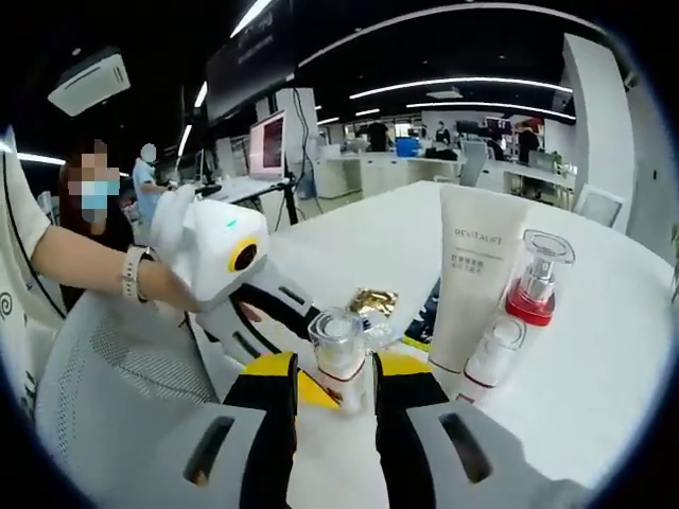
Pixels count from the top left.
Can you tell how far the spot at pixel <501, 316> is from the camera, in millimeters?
Estimated at 114 mm.
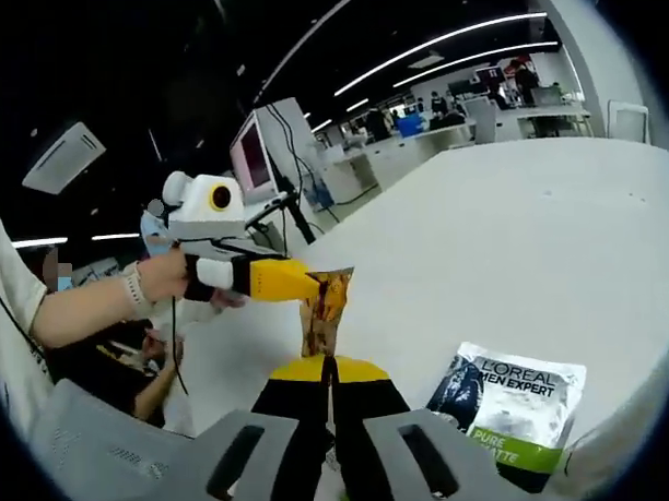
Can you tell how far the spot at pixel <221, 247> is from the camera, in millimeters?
Estimated at 211 mm.
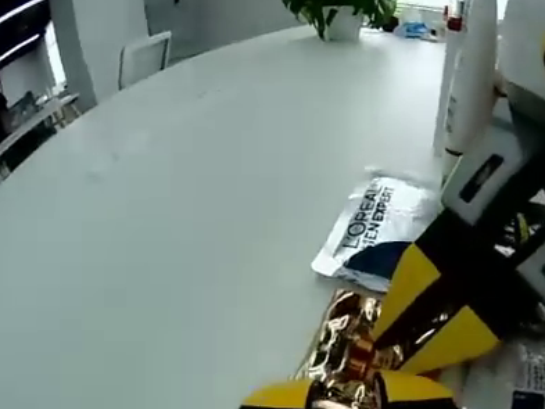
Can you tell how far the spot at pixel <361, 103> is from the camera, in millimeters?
Estimated at 354 mm.
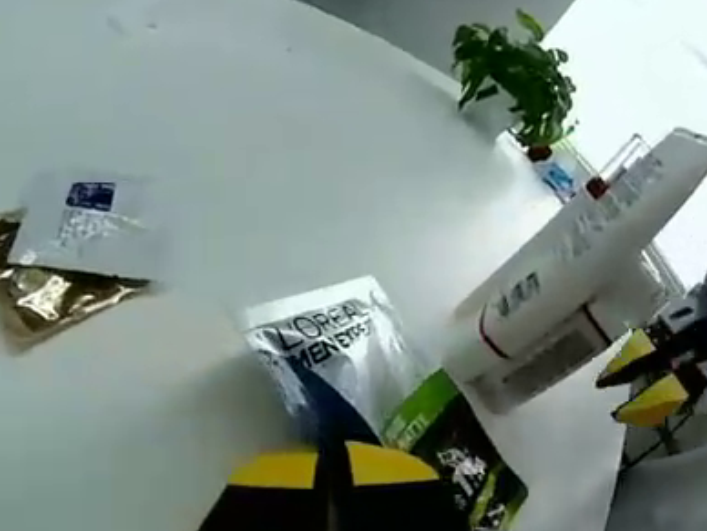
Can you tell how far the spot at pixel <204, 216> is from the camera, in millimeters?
Estimated at 181 mm.
